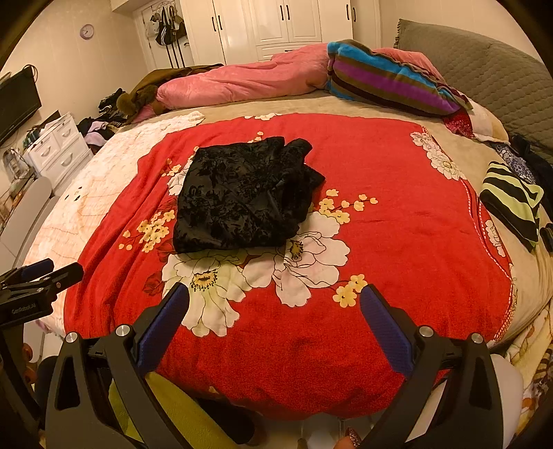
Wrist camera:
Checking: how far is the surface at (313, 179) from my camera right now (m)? around 0.360 m
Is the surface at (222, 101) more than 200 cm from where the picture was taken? nope
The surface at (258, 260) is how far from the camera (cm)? around 28.3 cm
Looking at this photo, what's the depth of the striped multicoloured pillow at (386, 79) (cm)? around 53.3 cm
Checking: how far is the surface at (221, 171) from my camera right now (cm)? around 32.3 cm
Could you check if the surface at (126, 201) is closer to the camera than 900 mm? yep
